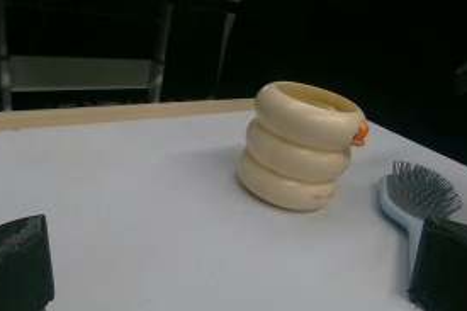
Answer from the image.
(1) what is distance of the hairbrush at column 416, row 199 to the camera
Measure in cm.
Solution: Roughly 37.8 centimetres from the viewpoint.
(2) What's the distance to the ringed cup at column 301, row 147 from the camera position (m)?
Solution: Roughly 0.317 metres from the viewpoint.
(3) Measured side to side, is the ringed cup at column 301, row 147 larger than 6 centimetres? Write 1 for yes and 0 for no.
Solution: 1
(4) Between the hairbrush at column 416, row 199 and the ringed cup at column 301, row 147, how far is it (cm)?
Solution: Looks like 15.6 centimetres.
